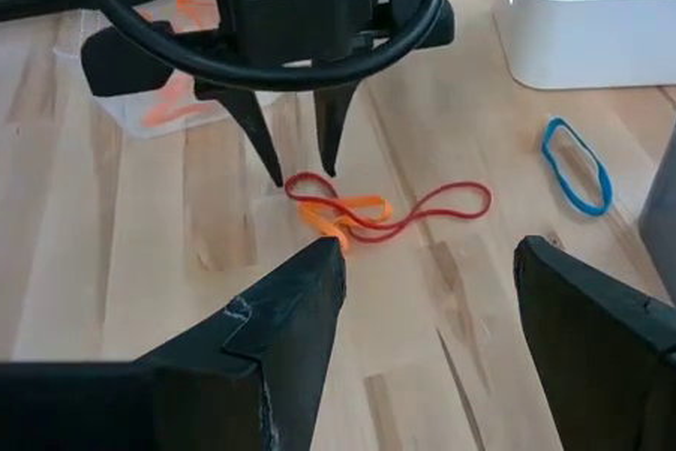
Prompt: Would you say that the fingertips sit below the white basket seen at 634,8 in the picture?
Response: Yes.

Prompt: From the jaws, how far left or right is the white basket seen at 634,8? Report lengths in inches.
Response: 5.7 inches right to line up with the white basket seen at 634,8.

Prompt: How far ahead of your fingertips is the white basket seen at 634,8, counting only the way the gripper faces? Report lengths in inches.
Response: The white basket seen at 634,8: 9.2 inches.

